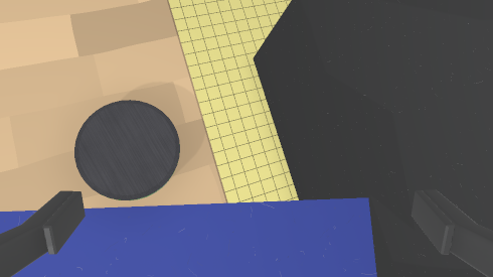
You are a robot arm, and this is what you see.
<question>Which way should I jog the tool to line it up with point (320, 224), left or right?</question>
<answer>Right.</answer>
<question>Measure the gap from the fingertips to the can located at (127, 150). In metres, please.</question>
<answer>Roughly 0.204 metres.</answer>
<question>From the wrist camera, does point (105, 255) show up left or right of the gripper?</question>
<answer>Left.</answer>
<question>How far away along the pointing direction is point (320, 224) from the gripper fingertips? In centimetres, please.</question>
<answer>Roughly 20.3 centimetres.</answer>
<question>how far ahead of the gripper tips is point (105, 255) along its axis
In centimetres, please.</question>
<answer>Roughly 15.1 centimetres.</answer>
